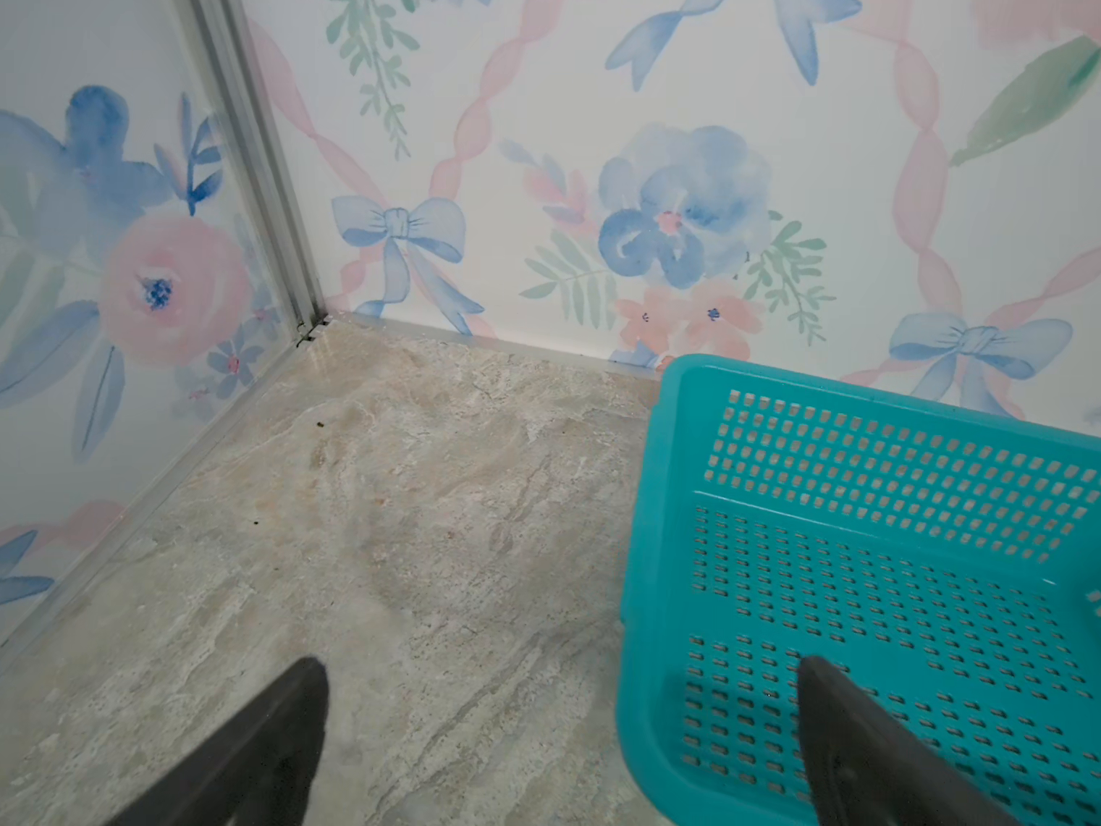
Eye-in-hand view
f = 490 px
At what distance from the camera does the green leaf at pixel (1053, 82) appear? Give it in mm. 337mm from the camera.
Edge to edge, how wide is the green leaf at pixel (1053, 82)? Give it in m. Somewhere near 0.040m.
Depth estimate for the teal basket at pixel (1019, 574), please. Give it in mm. It's 357mm away.
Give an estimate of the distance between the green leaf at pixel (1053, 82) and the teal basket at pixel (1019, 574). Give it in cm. My estimate is 32.8cm.
